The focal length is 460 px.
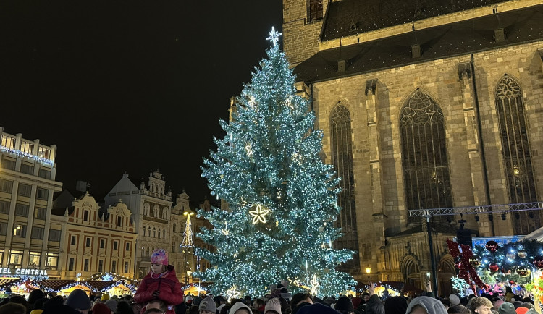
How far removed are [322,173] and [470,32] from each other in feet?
63.9

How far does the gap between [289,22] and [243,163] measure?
77.2 ft

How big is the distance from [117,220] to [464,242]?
3188cm

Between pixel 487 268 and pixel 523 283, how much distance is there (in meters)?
0.98

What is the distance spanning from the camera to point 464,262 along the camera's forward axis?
1405 cm

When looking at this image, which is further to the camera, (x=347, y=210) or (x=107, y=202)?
(x=107, y=202)

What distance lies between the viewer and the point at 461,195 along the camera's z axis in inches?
1011

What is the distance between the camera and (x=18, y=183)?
1441 inches

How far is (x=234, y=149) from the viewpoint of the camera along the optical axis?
49.4 ft

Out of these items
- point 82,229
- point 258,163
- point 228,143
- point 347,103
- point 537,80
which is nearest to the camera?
point 258,163

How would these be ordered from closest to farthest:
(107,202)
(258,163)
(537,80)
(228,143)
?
(258,163), (228,143), (537,80), (107,202)

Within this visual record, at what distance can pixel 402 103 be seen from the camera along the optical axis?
28141 mm

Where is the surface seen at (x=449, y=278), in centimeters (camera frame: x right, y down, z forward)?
(962, 654, 2481)

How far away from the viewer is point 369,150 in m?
27.5

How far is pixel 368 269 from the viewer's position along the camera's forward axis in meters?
25.9

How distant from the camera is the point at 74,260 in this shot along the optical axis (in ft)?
126

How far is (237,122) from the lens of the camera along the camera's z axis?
15.7m

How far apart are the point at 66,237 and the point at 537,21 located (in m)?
37.5

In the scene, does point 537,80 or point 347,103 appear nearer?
point 537,80

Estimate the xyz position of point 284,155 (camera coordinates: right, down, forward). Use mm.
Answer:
(403, -35, 14633)

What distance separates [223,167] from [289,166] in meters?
2.11

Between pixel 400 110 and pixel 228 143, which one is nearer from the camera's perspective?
pixel 228 143

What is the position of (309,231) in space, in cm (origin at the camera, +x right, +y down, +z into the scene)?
(116, 226, 1400)
